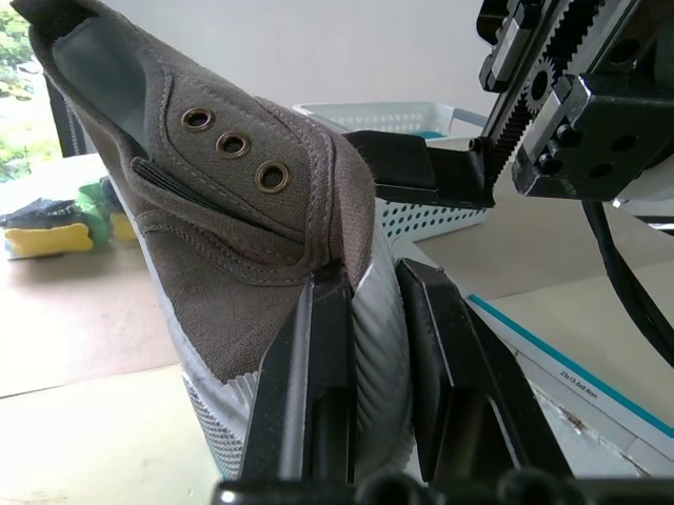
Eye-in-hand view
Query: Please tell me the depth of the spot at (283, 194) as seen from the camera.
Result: ~9.2 centimetres.
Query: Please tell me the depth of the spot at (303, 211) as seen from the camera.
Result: ~9.1 centimetres.
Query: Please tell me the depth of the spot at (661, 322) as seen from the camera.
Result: ~15.3 centimetres.
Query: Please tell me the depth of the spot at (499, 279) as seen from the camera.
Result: ~33.9 centimetres.
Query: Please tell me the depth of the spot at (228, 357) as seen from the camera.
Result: ~10.1 centimetres.
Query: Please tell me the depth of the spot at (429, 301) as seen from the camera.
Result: ~7.4 centimetres.
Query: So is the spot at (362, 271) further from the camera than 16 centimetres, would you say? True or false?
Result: False.
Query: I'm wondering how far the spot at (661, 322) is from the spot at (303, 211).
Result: ~14.8 centimetres.
